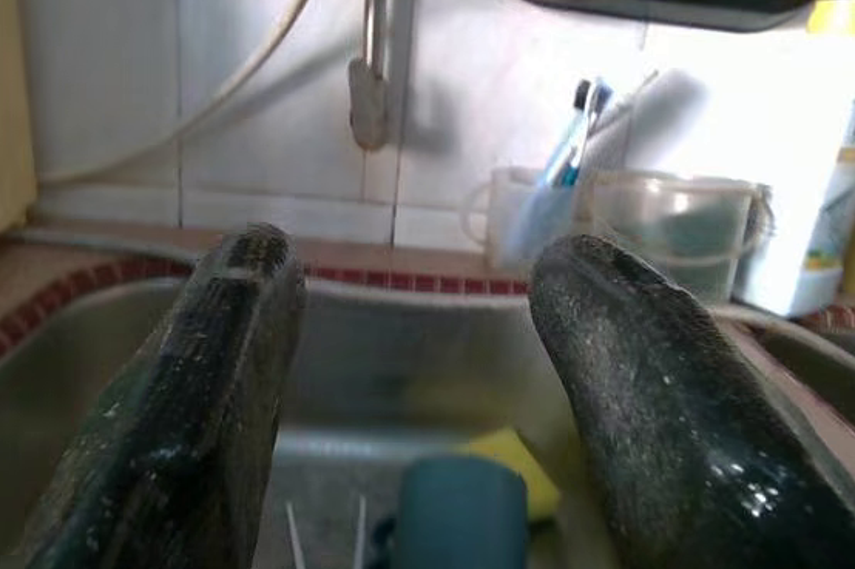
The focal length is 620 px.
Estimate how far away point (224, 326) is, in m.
0.068
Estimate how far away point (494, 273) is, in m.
0.497
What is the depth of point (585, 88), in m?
0.416
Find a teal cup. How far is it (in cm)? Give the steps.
Position in the image: (456, 526)
Edges: (397, 517), (527, 517)
Apparent size = 527 − 397 = 130 px
Physical size ≈ 7.7 cm
Distance = focal length × physical size ÷ apparent size = 620 × 7.7 ÷ 130 = 36.7 cm
